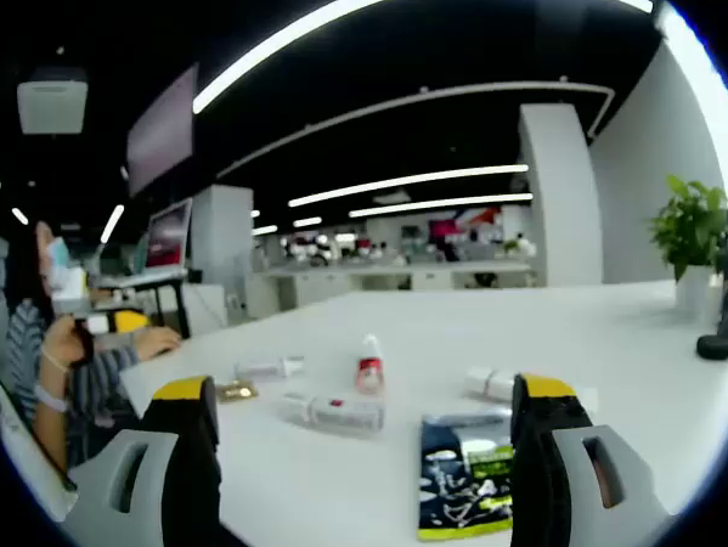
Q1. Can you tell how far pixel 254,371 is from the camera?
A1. 14.7 inches

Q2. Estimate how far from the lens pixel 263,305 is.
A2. 150.9 inches

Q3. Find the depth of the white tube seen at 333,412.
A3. 9.8 inches

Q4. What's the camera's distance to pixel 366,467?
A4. 7.4 inches

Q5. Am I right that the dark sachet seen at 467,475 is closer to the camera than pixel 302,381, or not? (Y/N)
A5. Y

